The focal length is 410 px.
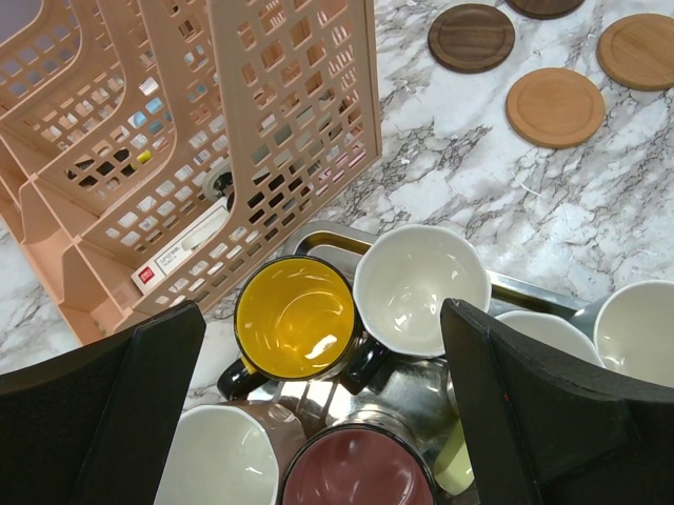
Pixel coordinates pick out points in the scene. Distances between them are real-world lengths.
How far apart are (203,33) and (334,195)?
6.94 inches

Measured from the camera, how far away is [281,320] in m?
0.36

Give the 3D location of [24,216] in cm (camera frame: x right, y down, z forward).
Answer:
(-28.4, -3.8, 36.7)

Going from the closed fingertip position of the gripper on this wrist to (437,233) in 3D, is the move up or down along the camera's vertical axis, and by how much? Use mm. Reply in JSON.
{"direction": "up", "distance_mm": 34}

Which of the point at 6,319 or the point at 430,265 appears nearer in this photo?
the point at 430,265

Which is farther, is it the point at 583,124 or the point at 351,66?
the point at 583,124

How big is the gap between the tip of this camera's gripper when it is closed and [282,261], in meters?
0.15

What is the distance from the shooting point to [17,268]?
1.403ft

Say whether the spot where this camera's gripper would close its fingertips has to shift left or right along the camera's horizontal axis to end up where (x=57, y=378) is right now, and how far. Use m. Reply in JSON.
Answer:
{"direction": "left", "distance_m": 0.047}

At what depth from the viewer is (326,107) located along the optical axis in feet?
0.96

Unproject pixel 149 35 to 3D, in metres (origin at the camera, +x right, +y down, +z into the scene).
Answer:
(-0.118, -0.137, 0.250)

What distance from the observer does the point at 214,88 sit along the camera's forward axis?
31.4 cm

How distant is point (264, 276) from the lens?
11.97 inches

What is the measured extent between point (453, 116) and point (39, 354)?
47.1cm

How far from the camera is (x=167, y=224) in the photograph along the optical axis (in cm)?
38.8

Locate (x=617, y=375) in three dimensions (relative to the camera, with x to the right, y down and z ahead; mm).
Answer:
(55, 23, 81)

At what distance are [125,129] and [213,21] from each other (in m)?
0.25

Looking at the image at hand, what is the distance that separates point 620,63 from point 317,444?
449 mm

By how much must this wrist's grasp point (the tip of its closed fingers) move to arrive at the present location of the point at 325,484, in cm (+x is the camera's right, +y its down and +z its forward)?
(-0.2, 11.5, 9.3)

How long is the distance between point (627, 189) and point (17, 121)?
570 millimetres

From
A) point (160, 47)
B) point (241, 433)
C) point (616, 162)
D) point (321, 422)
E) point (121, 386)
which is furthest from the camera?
point (616, 162)

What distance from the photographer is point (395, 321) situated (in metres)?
0.27

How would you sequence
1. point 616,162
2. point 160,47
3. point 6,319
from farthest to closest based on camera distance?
point 6,319
point 616,162
point 160,47

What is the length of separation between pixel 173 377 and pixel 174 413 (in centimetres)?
1.2

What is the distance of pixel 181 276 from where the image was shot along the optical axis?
1.038 ft

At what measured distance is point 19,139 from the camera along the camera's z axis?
39.2 centimetres

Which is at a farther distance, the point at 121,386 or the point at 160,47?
the point at 160,47
